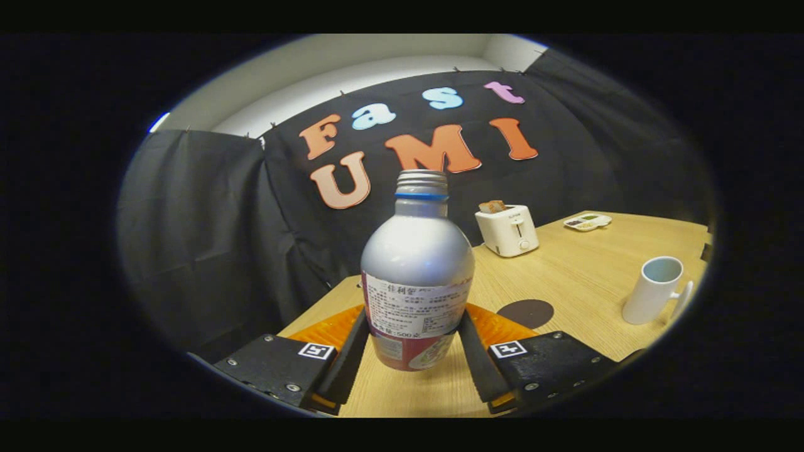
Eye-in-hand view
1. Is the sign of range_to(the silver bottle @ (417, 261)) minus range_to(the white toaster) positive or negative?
negative
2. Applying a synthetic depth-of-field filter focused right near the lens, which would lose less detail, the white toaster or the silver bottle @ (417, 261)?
the silver bottle
